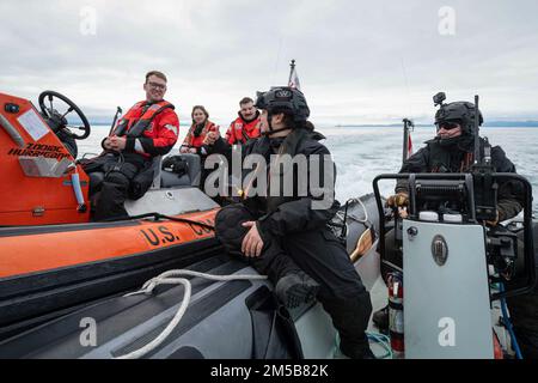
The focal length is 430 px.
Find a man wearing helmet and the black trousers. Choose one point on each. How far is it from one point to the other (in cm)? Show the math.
Man wearing helmet: pixel (297, 226), depth ≈ 196.7 cm
Black trousers: pixel (313, 263), depth ≈ 206.7 cm
Offset across the image ≈ 20.5 cm
Depth offset = 206.7 - 196.7 = 10.0 cm
Total distance = sqrt(offset across the image^2 + depth offset^2) = sqrt(20.5^2 + 10.0^2) = 22.8 cm
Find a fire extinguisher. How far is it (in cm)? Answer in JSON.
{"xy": [396, 314], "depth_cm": 217.3}
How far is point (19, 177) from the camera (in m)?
2.526
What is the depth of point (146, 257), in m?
2.369
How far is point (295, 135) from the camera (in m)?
2.191
